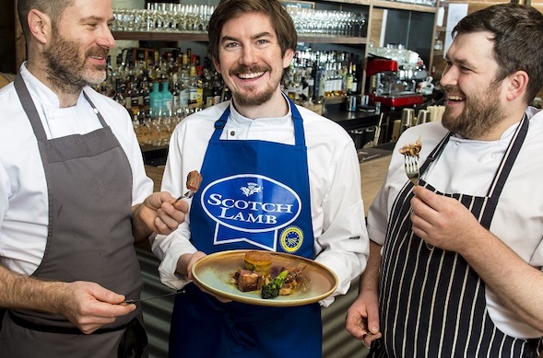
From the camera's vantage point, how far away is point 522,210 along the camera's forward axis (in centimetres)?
159

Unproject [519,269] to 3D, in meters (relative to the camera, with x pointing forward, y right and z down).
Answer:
(1.49, 0.58, 0.21)

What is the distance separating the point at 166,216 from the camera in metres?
1.78

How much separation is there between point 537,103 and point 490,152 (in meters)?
4.74

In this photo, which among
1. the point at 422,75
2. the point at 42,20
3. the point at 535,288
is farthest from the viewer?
the point at 422,75

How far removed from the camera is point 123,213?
1907 mm

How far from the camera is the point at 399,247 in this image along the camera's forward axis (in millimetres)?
1809

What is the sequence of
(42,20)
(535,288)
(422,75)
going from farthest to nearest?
1. (422,75)
2. (42,20)
3. (535,288)

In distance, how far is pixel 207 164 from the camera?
2.00 metres

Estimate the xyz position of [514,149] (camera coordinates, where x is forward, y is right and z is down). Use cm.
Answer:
(167, 64, -8)

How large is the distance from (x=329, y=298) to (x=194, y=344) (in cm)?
46

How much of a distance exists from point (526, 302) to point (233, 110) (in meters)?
1.04

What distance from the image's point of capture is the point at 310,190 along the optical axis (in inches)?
77.1

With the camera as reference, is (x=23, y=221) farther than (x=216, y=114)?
No

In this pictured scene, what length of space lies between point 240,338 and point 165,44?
12.8 feet

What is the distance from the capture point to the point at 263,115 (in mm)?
2016

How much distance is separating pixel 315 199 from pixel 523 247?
0.62 metres

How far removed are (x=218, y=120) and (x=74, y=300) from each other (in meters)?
0.80

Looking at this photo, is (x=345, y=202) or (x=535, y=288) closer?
(x=535, y=288)

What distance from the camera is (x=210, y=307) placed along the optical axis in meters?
1.96

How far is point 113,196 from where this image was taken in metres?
1.87

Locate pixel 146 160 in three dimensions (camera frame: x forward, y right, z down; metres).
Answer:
(4.28, -0.85, -0.12)

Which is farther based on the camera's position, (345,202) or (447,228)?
(345,202)
